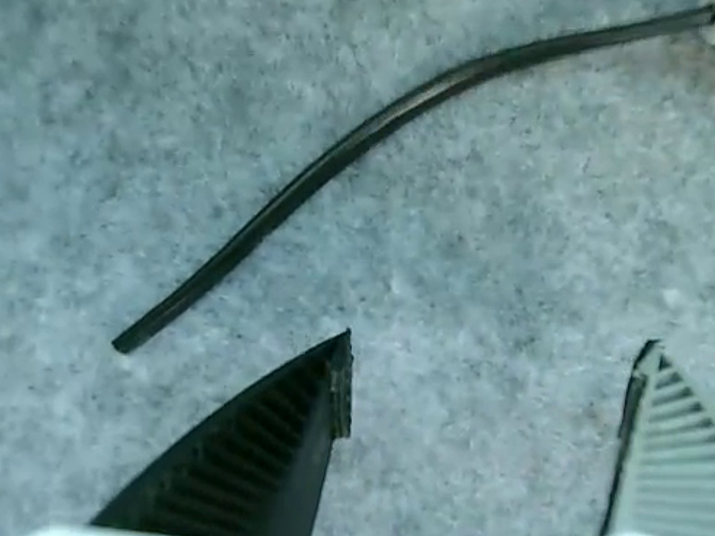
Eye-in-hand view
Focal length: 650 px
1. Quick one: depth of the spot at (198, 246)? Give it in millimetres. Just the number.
132
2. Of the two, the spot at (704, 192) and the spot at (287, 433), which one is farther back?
spot at (704, 192)
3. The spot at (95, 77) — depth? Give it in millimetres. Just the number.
127
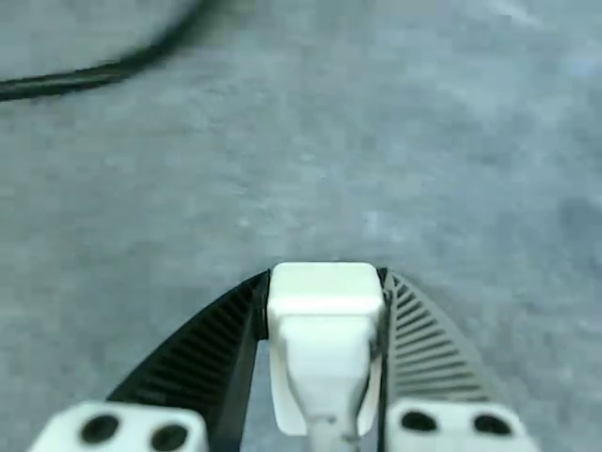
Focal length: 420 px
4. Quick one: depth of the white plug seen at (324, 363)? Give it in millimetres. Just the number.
95
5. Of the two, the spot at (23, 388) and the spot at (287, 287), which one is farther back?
spot at (23, 388)
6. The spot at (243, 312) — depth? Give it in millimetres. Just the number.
110
